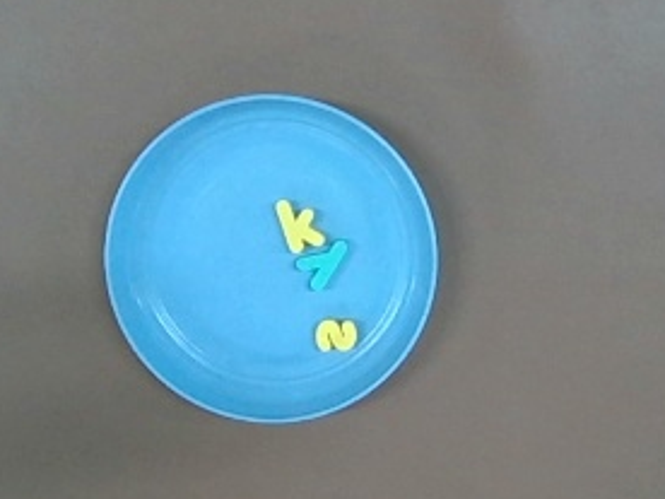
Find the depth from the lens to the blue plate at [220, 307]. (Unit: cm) From the viewpoint of this photo, the blue plate at [220, 307] is 57.9 centimetres away.
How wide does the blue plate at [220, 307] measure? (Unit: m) Measured across, the blue plate at [220, 307] comes to 0.198 metres.
